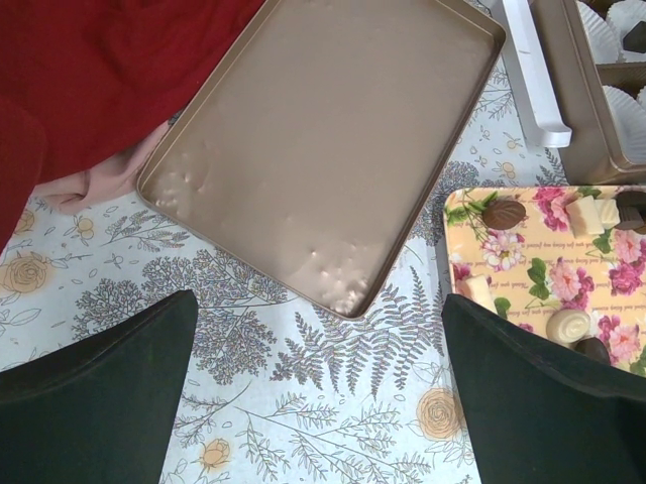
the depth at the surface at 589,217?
0.378 m.
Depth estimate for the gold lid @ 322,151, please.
0.368 m.
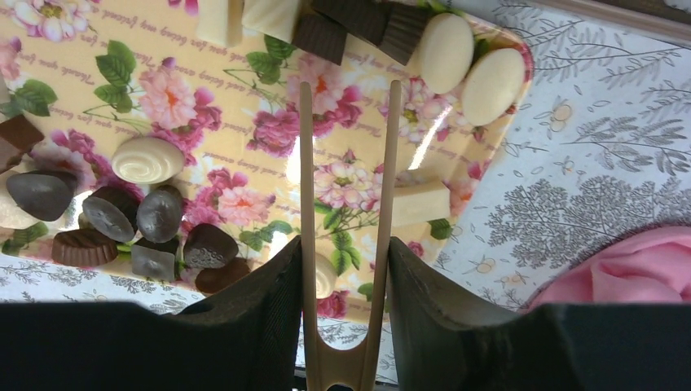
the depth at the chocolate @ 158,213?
0.204 m.
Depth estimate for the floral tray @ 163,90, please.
0.187 m.
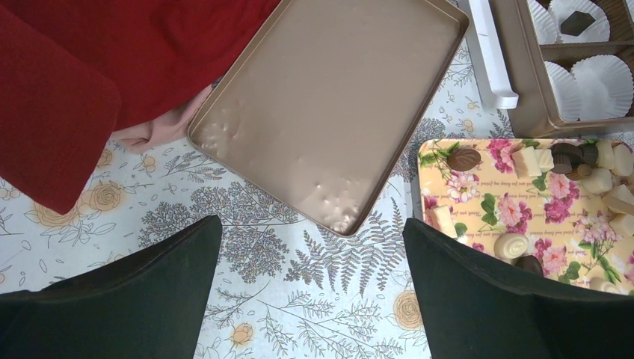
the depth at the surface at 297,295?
0.320 m.
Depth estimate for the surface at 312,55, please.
0.369 m.
